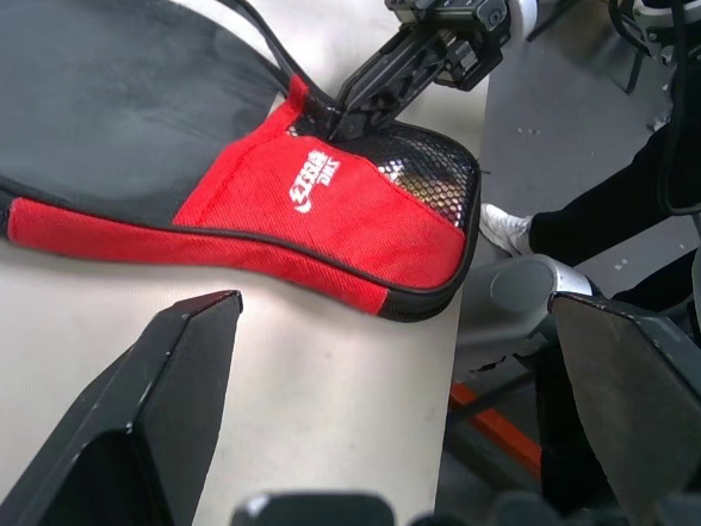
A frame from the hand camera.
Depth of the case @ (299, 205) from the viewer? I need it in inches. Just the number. 8.9
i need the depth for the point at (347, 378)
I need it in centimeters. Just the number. 20.9
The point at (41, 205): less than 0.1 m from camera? Nope.
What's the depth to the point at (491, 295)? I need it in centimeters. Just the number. 46.3
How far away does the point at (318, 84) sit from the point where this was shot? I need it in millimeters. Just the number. 311
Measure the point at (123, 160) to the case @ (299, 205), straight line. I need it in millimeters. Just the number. 89
